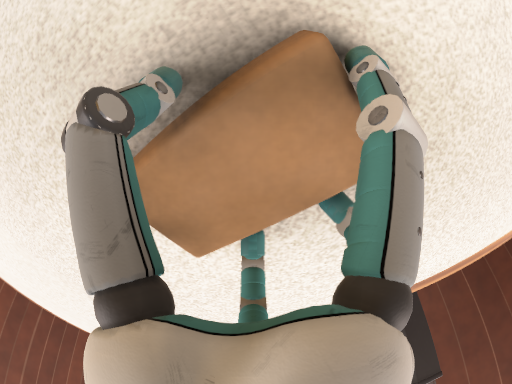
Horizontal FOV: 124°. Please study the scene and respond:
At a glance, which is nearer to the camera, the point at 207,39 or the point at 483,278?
the point at 207,39

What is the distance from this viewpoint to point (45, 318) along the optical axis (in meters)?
1.079

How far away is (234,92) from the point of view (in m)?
0.088

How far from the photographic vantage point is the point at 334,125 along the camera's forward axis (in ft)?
0.317

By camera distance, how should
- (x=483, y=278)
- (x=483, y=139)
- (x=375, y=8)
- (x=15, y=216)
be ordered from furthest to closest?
1. (x=483, y=278)
2. (x=15, y=216)
3. (x=483, y=139)
4. (x=375, y=8)

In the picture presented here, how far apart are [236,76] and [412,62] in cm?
10.4

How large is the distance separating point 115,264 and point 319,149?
0.093 metres

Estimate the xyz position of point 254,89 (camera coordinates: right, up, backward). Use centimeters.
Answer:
(-0.1, 4.0, -8.6)

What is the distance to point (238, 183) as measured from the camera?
0.117 m

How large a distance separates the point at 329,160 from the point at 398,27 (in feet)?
0.290

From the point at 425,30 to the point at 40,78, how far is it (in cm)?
24.4

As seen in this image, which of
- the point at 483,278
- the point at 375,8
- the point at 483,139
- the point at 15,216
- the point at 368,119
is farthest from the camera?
the point at 483,278

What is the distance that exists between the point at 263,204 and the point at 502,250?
2.233 metres

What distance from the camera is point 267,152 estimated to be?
106mm

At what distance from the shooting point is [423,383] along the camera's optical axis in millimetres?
341

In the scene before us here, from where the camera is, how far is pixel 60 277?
11.32 inches

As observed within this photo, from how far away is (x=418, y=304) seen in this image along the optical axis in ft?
1.765

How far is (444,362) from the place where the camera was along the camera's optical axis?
915 mm

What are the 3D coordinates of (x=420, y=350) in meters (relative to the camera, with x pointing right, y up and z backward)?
(0.437, -0.421, -0.419)

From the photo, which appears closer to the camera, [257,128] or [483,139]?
[257,128]

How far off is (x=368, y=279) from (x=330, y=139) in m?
0.073

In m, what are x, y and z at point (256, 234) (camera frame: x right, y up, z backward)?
(0.000, -0.031, -0.169)

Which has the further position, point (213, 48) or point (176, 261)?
point (176, 261)
